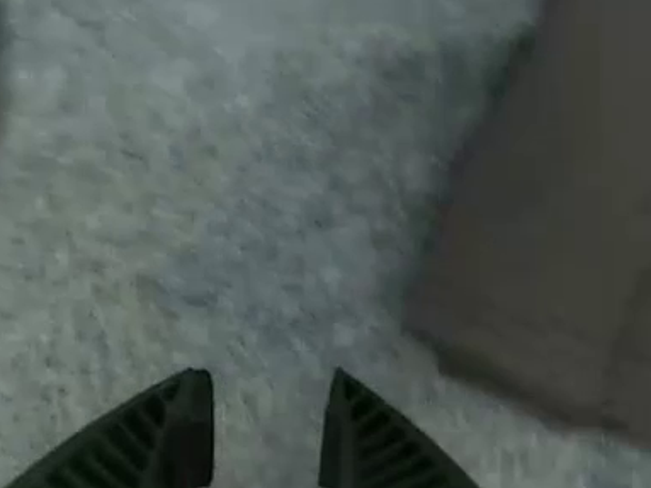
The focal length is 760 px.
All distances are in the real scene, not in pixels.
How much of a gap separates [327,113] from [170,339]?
0.102 meters

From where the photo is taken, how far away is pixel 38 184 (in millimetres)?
266

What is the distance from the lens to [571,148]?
0.293 meters

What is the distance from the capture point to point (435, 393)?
0.990 feet

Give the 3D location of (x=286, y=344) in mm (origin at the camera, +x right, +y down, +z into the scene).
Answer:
(-15, 38, 288)

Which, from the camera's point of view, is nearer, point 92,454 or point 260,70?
point 92,454

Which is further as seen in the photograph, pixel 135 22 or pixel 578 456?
pixel 578 456

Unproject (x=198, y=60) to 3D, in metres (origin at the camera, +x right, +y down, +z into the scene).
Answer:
(-0.046, -0.067, 0.278)

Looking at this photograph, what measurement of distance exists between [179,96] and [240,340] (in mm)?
93

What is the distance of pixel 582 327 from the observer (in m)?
0.288

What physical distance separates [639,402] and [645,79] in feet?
0.394

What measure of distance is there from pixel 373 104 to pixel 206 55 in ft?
0.212

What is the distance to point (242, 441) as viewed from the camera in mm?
284

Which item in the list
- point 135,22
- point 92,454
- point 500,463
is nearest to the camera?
point 92,454

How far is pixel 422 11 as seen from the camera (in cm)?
29.6

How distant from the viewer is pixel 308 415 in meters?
0.290

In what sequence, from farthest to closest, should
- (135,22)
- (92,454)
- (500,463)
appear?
1. (500,463)
2. (135,22)
3. (92,454)

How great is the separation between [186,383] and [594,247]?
0.683 ft

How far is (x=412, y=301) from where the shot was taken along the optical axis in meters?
0.274

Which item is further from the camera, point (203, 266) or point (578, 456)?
point (578, 456)

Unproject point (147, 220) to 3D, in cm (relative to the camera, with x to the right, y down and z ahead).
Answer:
(-6.5, -0.9, 27.5)

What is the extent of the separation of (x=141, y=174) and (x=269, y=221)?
5.0cm

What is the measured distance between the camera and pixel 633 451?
321 mm
